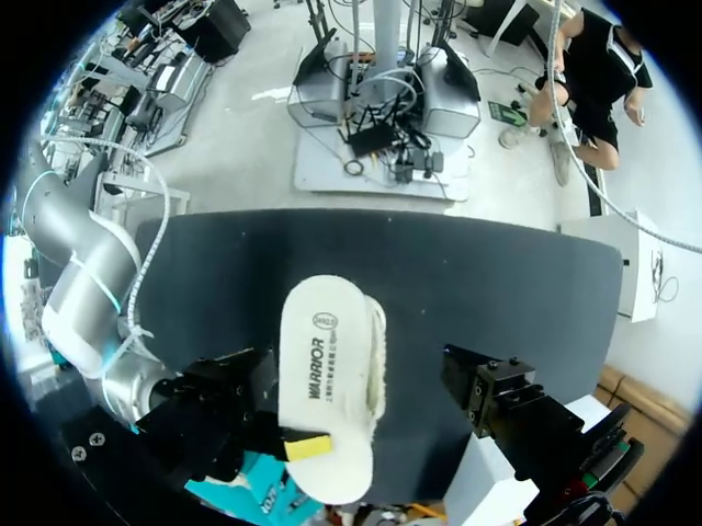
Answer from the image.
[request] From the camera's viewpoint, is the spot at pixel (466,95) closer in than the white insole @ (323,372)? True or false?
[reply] False.
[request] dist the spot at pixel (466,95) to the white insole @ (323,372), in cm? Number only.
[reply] 103.2
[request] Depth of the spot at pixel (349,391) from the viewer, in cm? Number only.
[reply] 15.6
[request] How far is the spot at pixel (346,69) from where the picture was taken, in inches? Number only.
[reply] 27.4
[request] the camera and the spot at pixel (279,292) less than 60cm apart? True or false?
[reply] True.
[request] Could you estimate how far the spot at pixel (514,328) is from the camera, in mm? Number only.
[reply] 309
